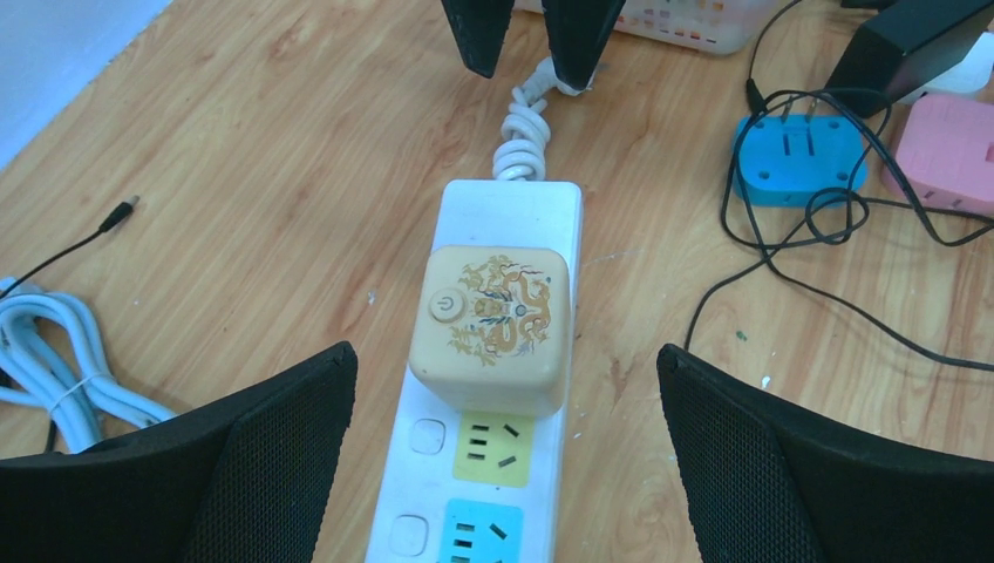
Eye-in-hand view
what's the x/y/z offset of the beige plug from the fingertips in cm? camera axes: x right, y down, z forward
(-0.6, 0.7, 3.2)
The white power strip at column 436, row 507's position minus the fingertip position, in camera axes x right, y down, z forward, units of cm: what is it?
(-2.9, 7.7, 6.9)
